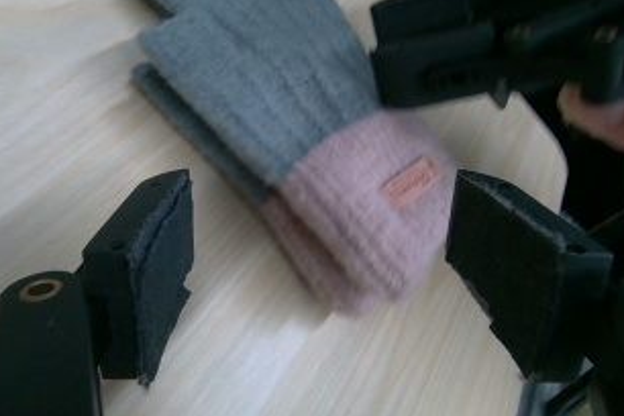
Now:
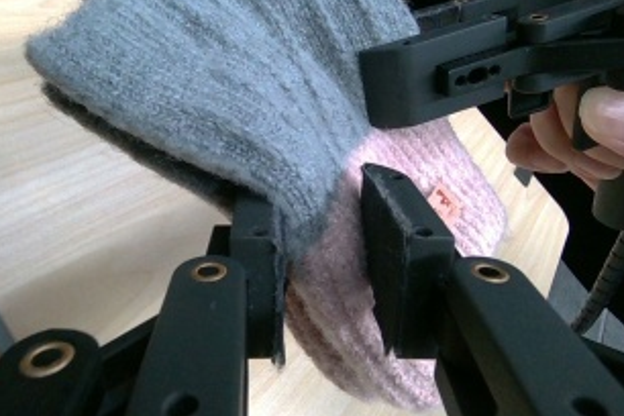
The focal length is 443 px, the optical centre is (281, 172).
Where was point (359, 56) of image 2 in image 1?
moved
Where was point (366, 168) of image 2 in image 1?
moved
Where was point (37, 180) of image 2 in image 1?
out of view
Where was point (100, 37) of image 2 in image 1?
moved
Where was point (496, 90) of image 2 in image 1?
moved
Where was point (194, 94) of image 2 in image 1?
moved
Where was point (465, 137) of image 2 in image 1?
hidden
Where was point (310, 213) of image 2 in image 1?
moved
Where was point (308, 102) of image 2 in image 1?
moved
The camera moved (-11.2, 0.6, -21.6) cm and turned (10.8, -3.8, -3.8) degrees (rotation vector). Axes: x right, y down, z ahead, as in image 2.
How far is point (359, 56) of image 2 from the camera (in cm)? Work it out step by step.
Same point in image 1: it moved, so can't triangulate
Depth by eye ≈ 12.0 cm
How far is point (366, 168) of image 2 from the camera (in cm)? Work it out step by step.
Same point in image 1: it moved, so can't triangulate
Depth by eye ≈ 9.6 cm
